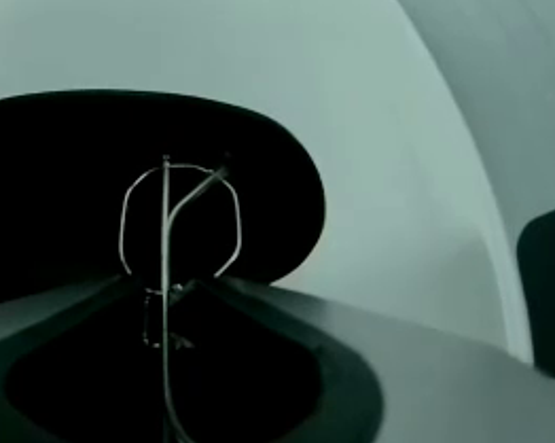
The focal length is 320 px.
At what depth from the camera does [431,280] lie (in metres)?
0.200

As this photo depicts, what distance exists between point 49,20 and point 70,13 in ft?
0.054

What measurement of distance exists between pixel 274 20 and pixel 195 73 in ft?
0.268

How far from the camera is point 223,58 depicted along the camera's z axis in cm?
18.8

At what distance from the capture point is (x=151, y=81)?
0.168 m

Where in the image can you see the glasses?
[168, 219]

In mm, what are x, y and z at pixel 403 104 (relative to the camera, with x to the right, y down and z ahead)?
(95, -78, 228)

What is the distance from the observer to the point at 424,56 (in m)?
0.240

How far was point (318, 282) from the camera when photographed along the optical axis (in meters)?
0.177

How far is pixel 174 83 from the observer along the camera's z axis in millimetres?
173

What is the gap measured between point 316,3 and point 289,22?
0.132ft

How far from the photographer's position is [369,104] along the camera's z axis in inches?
8.55

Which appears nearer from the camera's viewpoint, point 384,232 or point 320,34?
point 384,232

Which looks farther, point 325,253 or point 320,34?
point 320,34

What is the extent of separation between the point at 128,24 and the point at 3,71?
3.67 inches

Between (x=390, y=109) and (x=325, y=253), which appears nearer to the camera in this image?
(x=325, y=253)

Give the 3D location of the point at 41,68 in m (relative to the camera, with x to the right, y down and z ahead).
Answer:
(-0.144, -0.089, 0.145)

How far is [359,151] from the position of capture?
204mm
